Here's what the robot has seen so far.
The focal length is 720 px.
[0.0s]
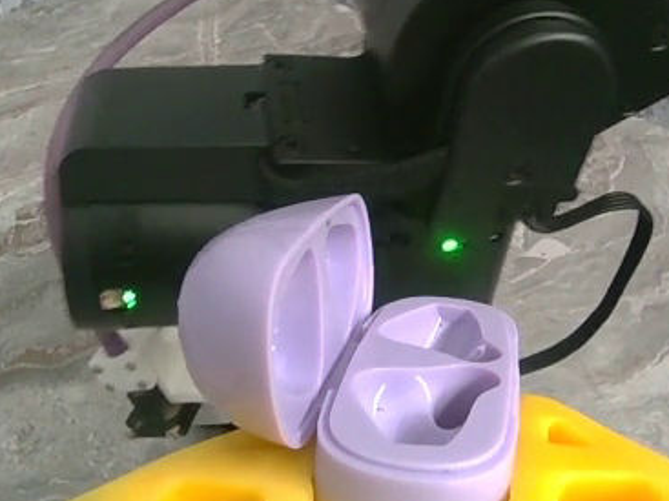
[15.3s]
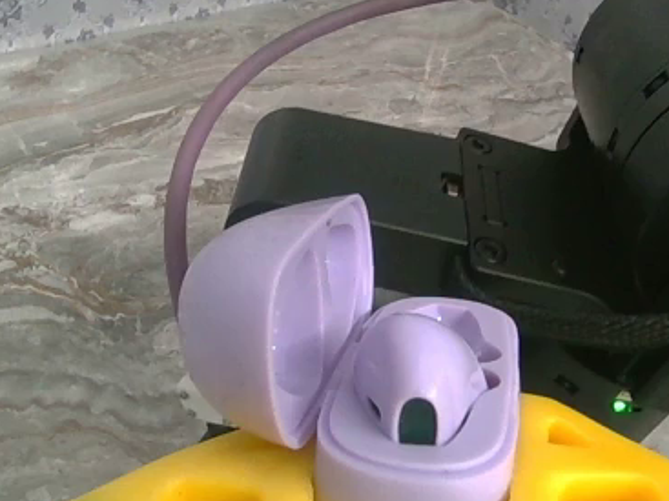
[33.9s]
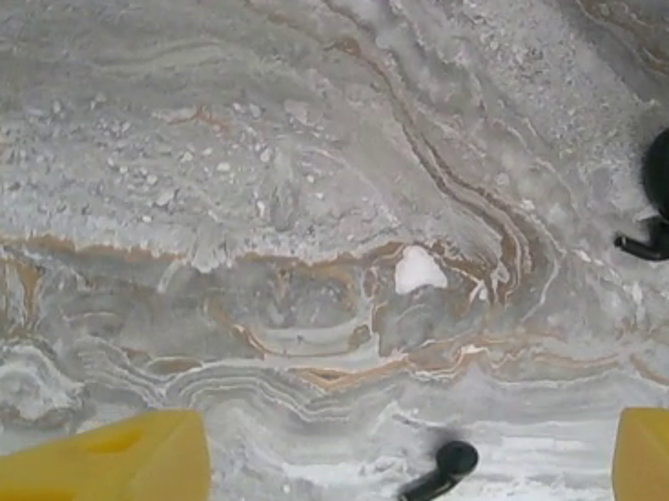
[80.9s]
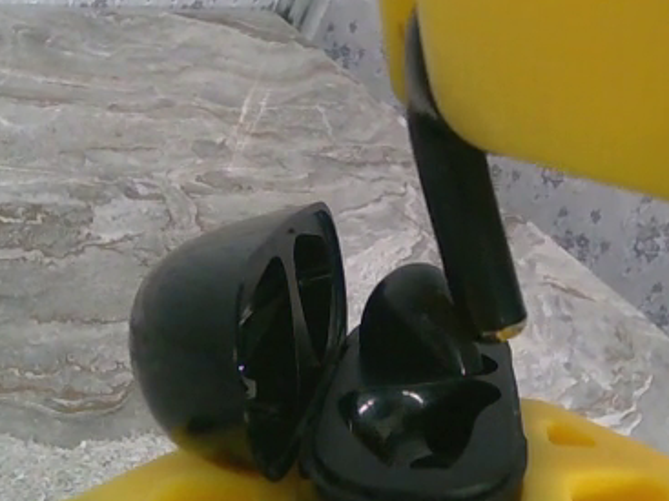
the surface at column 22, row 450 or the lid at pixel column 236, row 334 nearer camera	lid at pixel column 236, row 334
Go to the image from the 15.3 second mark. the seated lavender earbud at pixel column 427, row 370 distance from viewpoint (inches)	2.7
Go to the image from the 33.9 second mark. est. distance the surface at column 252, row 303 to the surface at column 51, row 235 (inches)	2.7
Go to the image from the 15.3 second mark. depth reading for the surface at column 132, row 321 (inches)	16.1
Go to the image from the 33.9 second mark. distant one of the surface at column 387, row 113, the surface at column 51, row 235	surface at column 387, row 113
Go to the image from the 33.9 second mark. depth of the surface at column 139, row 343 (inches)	9.6
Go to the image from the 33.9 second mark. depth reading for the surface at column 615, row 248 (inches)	12.0
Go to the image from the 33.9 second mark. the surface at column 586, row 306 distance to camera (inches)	11.7
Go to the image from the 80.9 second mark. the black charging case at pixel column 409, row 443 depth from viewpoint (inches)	2.8
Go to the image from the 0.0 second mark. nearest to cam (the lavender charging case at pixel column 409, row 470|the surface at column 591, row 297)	lavender charging case at pixel column 409, row 470
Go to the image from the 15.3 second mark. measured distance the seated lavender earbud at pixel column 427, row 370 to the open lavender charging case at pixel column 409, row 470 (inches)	0.4
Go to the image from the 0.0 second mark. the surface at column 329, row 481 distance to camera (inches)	2.7
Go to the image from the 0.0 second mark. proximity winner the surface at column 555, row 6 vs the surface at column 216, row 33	surface at column 555, row 6
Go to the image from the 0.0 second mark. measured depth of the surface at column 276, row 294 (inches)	2.7
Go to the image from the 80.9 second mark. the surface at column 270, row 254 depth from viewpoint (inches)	2.9
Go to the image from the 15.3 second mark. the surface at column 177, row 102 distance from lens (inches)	22.1
